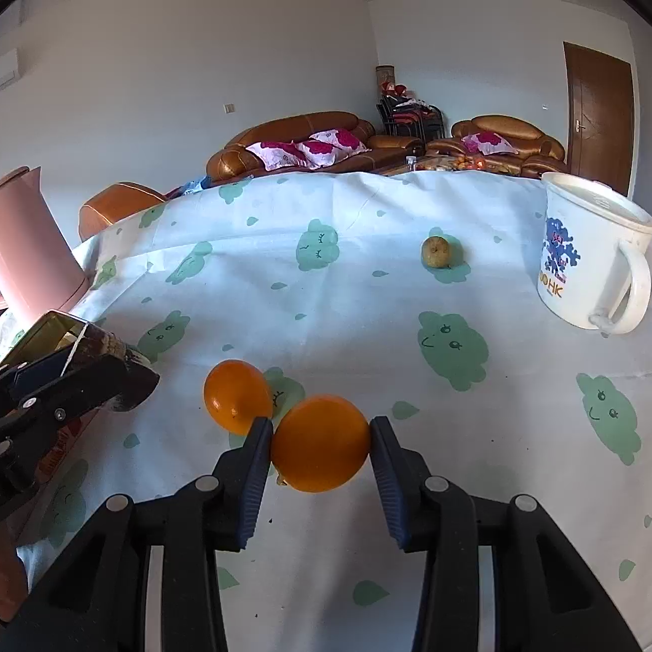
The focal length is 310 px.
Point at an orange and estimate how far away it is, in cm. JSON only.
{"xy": [321, 440], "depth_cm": 10.6}
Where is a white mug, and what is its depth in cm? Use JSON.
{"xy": [569, 286], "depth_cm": 16.0}
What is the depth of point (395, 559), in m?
0.100
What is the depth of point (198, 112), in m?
1.951
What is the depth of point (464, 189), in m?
0.252
